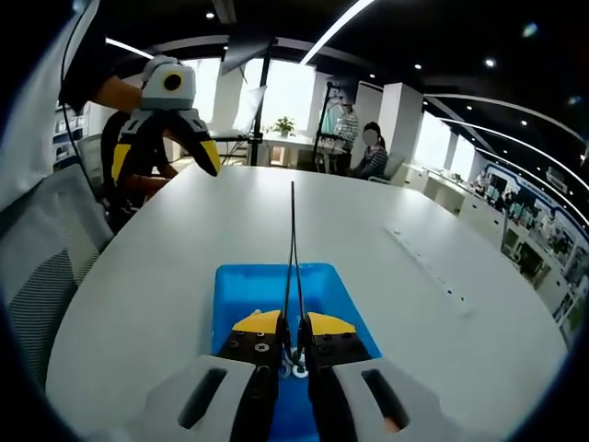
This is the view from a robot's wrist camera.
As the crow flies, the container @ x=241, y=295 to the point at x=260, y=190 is 37.1 cm.
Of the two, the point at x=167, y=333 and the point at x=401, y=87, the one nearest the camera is the point at x=167, y=333.
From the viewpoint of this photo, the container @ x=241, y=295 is 19.1 cm away.
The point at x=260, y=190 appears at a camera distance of 51.9 cm.
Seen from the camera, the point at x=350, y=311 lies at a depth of 15.8 cm.
